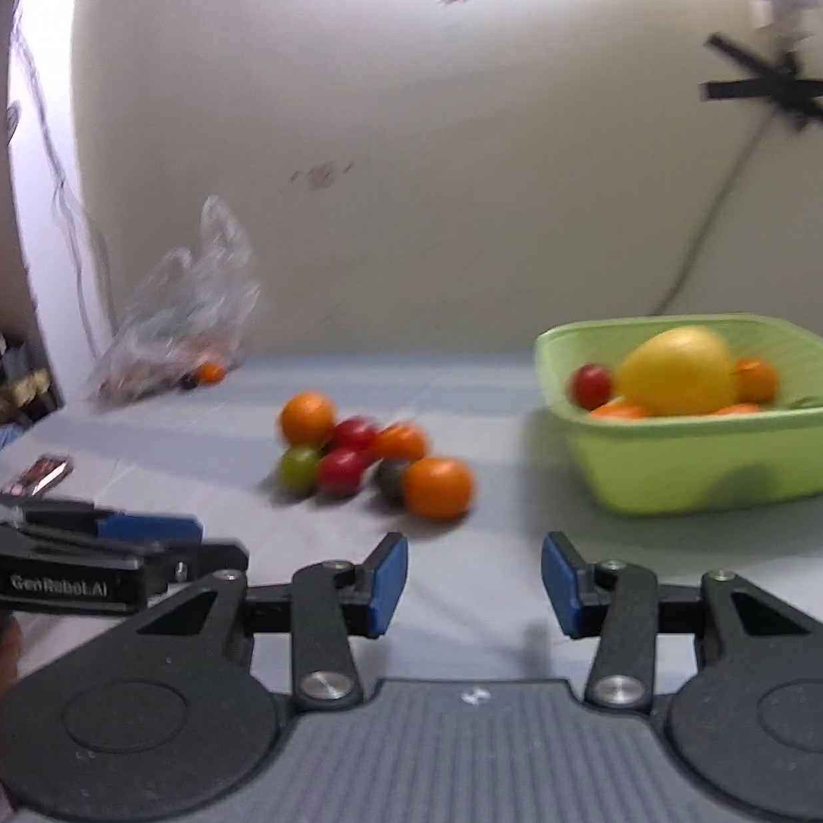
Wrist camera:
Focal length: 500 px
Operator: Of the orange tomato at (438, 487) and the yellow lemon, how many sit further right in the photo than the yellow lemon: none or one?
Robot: none
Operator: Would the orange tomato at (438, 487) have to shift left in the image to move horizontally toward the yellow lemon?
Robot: no
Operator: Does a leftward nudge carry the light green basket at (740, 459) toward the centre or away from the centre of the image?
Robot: toward the centre
